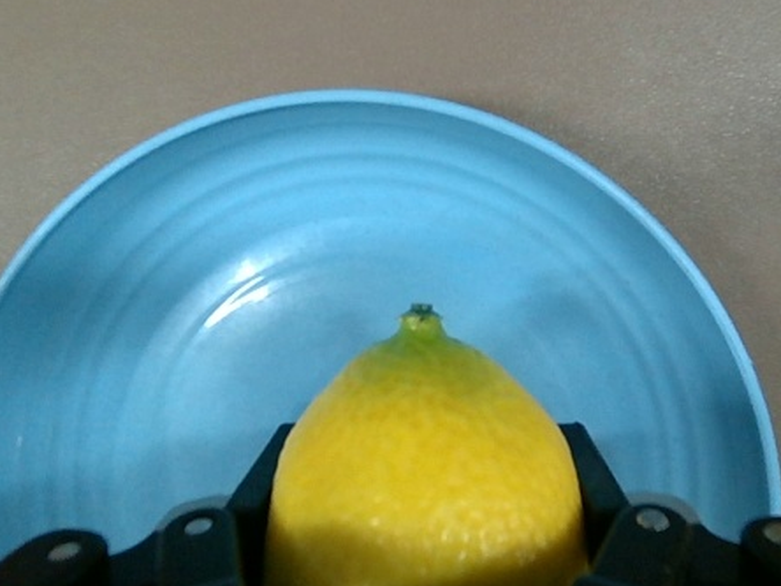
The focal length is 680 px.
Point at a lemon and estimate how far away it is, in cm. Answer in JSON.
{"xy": [426, 495], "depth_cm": 10.7}
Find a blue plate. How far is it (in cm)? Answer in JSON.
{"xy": [167, 321], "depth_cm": 17.8}
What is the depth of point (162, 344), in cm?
17.8
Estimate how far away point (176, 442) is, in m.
0.18
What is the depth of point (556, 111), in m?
0.18
